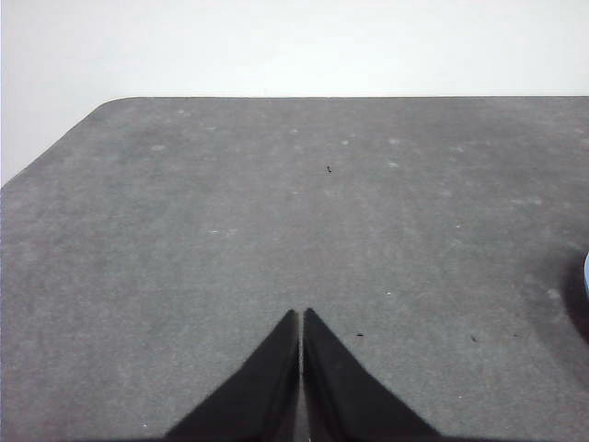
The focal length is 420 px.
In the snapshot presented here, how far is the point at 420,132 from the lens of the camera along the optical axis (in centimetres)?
58.4

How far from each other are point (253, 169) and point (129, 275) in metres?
0.203

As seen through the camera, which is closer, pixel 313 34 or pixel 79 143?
pixel 79 143

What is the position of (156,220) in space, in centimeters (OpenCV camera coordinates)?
(-13.4, -0.1, 38.8)

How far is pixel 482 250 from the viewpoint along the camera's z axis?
1.160ft

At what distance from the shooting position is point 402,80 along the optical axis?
71.1cm

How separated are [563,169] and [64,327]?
51.9 cm

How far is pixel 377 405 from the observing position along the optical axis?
0.074 meters

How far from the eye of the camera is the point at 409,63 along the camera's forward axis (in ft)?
2.282

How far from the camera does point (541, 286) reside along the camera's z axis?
315mm

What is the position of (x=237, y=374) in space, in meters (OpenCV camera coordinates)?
(-0.013, 0.031, 0.086)

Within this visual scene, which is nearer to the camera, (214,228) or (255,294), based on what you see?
(255,294)

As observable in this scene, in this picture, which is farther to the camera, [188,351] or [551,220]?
[551,220]

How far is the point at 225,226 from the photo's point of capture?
0.380 m

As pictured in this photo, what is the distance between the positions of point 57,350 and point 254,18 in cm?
55.8

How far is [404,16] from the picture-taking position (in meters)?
0.655

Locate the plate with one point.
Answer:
(587, 275)

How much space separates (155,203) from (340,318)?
232 millimetres
